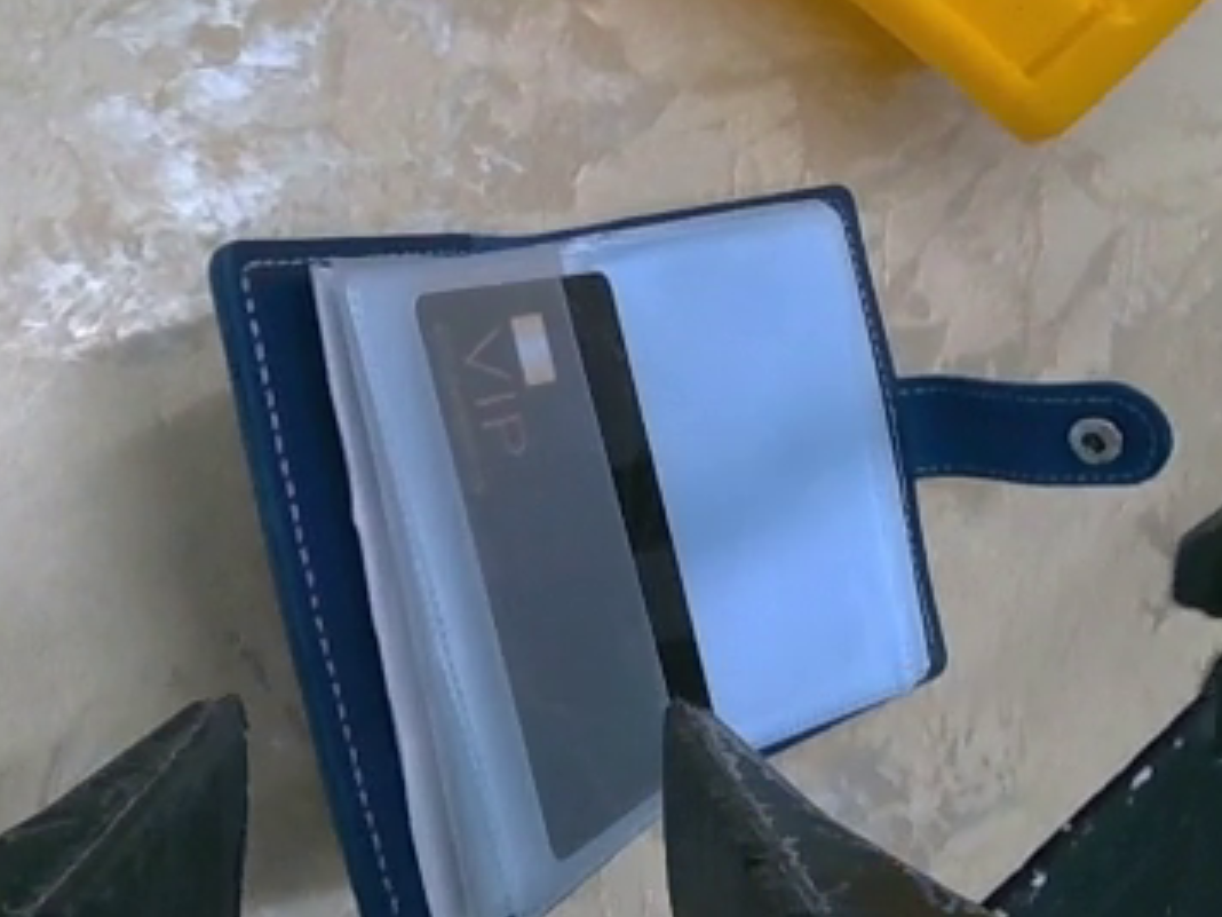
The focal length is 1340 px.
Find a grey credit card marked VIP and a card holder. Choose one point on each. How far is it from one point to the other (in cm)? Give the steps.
Grey credit card marked VIP: at (574, 633), depth ≈ 20.8 cm
Card holder: at (743, 444), depth ≈ 24.4 cm
Difference across the image ≈ 4.5 cm
Depth difference = 24.4 - 20.8 = 3.6 cm
Distance = sqrt(difference across the image^2 + depth difference^2) = sqrt(4.5^2 + 3.6^2) = 5.8 cm
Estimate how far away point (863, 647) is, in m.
0.257
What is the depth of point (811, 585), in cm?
25.1
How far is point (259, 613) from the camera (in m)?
0.208
